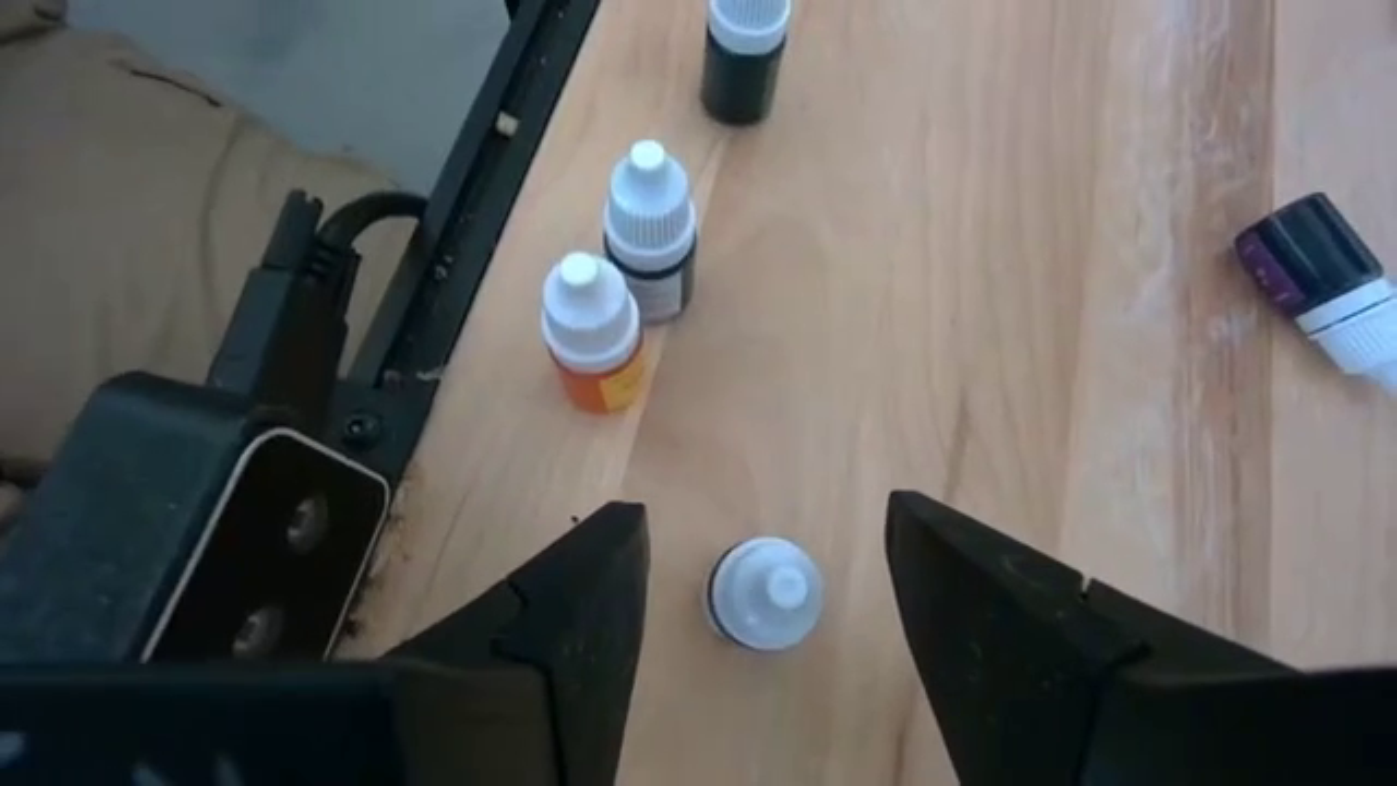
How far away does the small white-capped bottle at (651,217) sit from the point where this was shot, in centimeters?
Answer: 12.4 cm
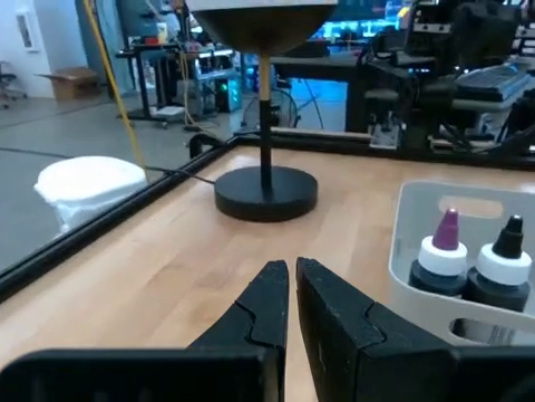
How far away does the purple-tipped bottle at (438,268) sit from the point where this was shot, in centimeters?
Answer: 23.3 cm
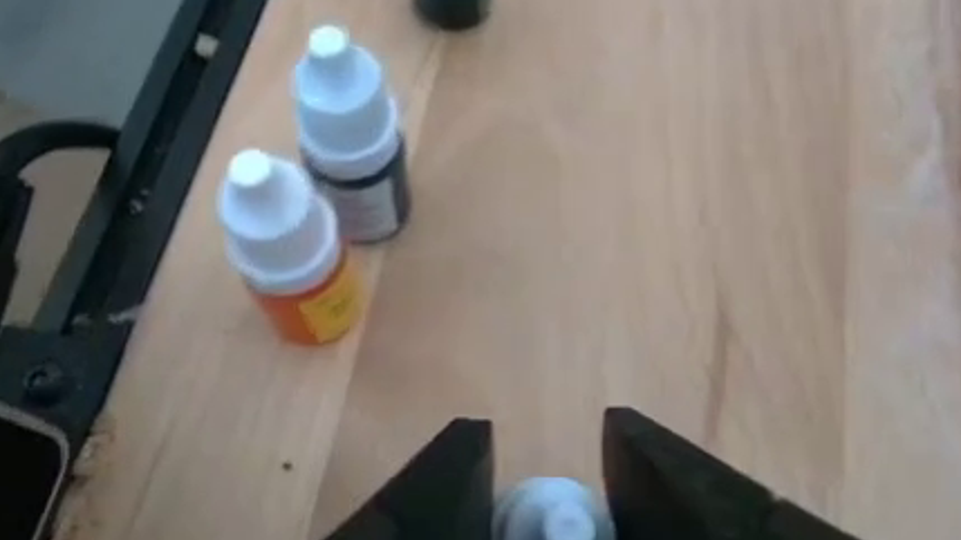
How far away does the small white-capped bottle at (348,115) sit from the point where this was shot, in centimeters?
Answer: 11.4 cm
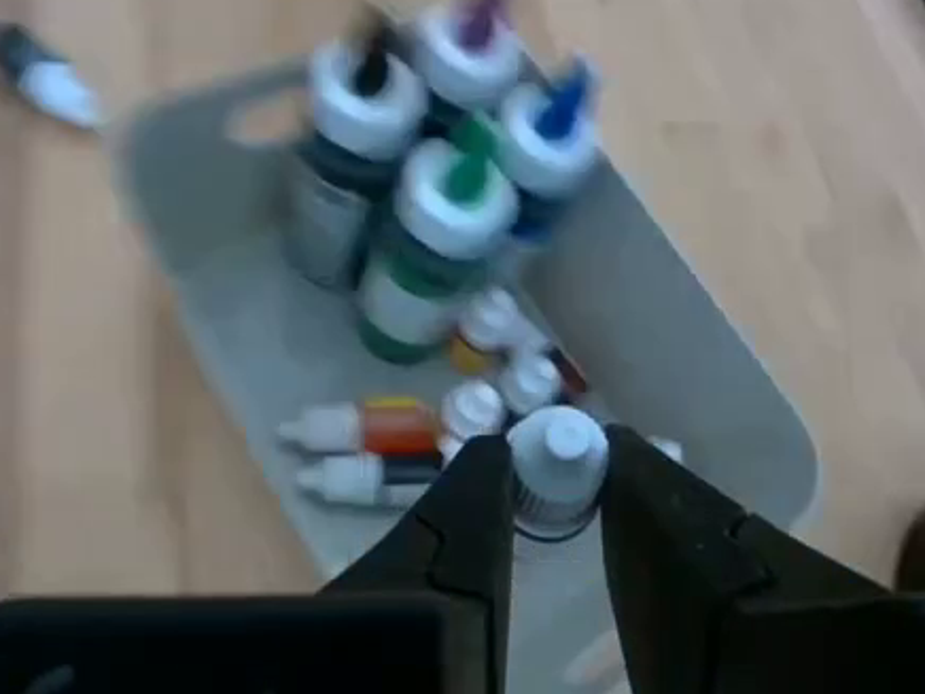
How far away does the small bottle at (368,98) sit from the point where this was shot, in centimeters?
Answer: 18.4 cm
